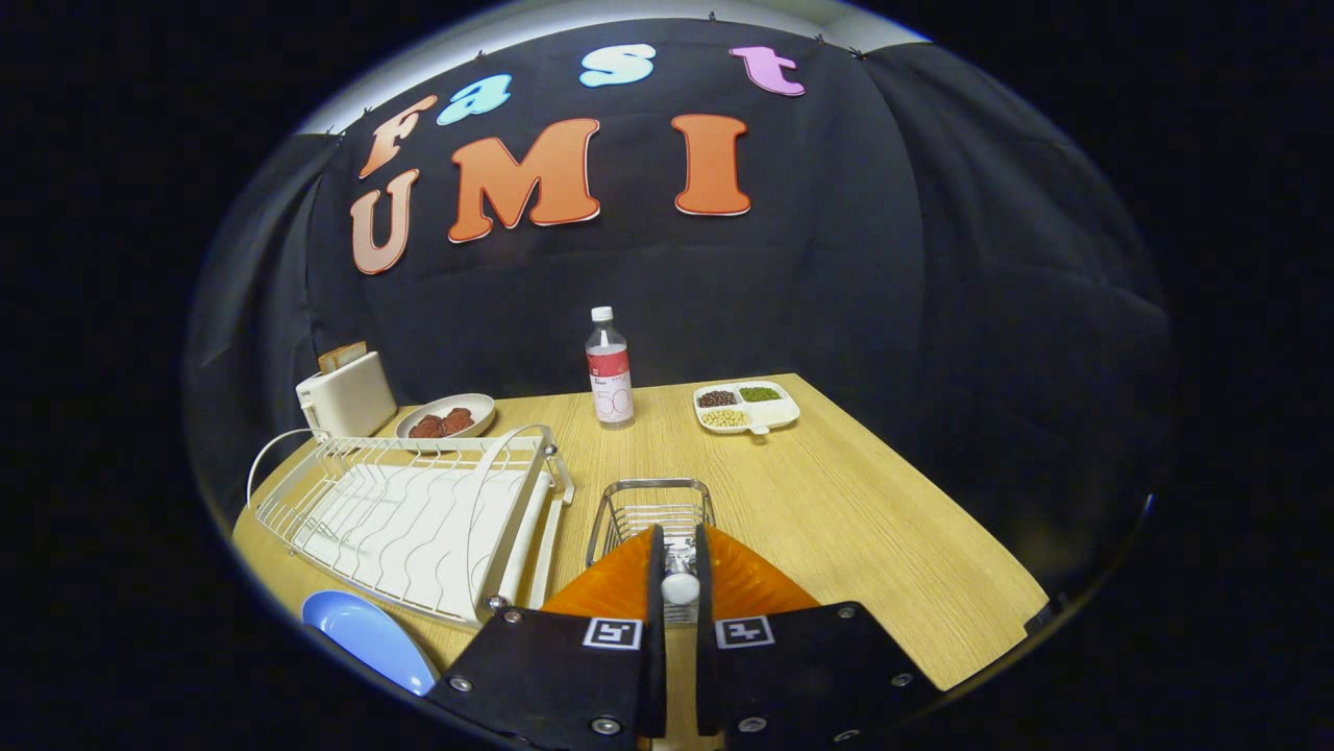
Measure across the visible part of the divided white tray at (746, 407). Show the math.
Real span ≈ 15.6 cm
Opposite edges: (694, 407), (798, 407)
Apparent span = 798 - 694 = 104 px
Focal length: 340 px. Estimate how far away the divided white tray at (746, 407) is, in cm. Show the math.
Depth = focal length · real span / apparent span = 340 · 15.6 / 104 = 51.0 cm
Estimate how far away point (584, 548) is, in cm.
26.4
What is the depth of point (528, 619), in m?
0.063
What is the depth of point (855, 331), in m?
0.687
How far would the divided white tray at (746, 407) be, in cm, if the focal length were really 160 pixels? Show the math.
Depth = focal length · real span / apparent span = 160 · 15.6 / 104 = 24.0 cm
